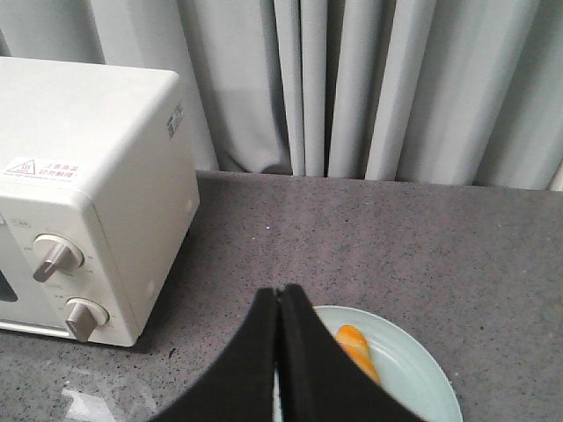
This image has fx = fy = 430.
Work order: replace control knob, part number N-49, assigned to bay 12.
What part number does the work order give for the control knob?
The part number is N-49.
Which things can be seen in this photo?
White appliance with knobs, grey curtain, speckled countertop, pale plate, orange item, dark gripper
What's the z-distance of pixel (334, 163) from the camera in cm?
Maybe 64.0 cm.
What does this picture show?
A dark gripper reaches over a pale plate holding an orange item, on a speckled countertop beside a white appliance with two knobs, with a grey curtain behind.
